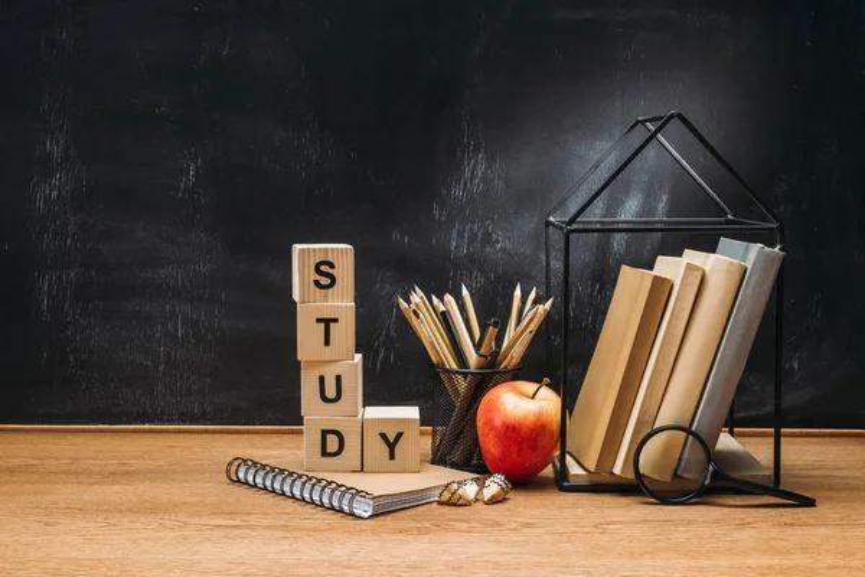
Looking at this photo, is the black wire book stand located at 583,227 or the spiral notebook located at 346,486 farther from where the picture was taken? The black wire book stand.
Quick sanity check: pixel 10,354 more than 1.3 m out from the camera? Yes.
